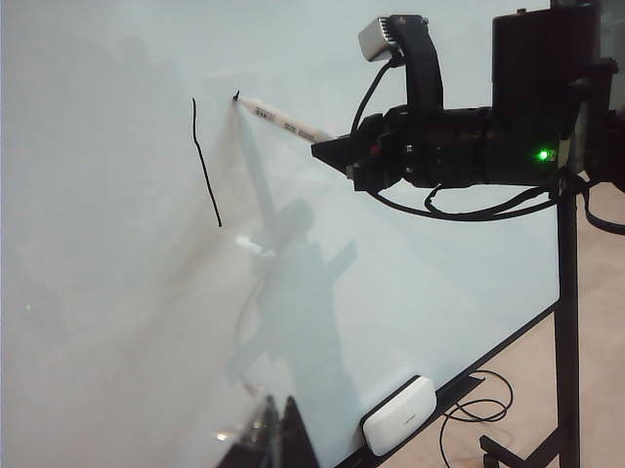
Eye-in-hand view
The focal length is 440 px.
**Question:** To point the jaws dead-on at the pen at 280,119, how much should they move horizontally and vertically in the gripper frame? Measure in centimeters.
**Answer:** left 3.8, down 4.1

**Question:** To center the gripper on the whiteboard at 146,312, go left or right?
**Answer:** left

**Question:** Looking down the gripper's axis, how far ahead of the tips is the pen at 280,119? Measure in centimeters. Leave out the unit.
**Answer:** 40.8

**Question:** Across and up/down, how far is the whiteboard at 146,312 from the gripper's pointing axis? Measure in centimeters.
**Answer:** left 16.5, down 19.9

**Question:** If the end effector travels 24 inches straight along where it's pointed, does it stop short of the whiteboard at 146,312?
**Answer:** no

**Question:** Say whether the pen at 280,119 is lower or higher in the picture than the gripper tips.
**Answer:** higher

